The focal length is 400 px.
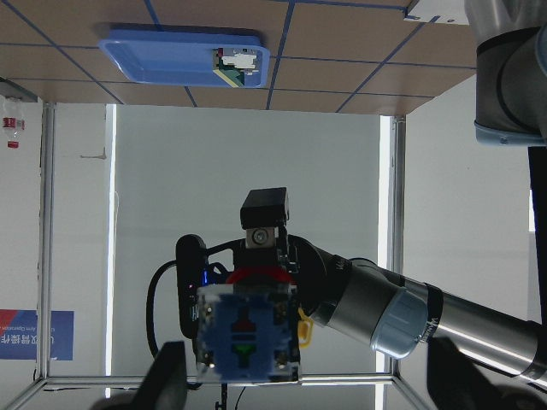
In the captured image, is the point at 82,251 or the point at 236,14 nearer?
the point at 236,14

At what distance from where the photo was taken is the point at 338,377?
4.371ft

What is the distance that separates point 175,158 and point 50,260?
1276 millimetres

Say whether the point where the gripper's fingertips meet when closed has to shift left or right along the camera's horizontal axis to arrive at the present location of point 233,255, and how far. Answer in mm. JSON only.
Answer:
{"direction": "left", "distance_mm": 45}

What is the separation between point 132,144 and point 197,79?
1.615 meters

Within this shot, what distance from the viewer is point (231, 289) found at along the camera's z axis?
17.9cm

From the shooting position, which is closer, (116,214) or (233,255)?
(233,255)

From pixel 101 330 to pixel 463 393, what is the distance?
2.643 m

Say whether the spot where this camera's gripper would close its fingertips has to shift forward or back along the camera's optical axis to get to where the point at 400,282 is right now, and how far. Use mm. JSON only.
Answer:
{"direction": "forward", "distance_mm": 391}

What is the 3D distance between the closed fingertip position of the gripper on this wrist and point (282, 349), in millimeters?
18

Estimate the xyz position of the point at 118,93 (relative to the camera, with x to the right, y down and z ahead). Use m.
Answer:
(-0.467, -0.332, 1.182)

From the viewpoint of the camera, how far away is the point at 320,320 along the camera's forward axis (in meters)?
0.431

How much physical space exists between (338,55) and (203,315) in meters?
0.804

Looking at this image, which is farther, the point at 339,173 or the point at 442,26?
the point at 339,173

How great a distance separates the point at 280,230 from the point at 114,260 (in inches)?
95.92

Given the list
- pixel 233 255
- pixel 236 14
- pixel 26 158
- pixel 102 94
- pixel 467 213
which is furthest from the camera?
pixel 467 213

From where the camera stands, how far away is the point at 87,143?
2.399 metres

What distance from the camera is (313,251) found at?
399 mm

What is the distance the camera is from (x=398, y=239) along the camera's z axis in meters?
1.340

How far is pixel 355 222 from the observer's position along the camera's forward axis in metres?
2.515

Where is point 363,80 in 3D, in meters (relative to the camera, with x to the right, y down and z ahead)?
(0.229, -0.323, 1.032)

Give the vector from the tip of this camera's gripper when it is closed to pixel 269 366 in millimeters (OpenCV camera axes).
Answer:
(-14, 13, 14)

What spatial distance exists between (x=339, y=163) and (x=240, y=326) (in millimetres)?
2389

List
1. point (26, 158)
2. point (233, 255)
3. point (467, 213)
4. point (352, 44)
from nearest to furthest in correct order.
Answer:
point (233, 255) < point (352, 44) < point (26, 158) < point (467, 213)

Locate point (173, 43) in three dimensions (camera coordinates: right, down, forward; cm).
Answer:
(-19.6, -31.1, 76.7)

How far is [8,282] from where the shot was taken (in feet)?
7.676

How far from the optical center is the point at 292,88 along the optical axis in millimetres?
1109
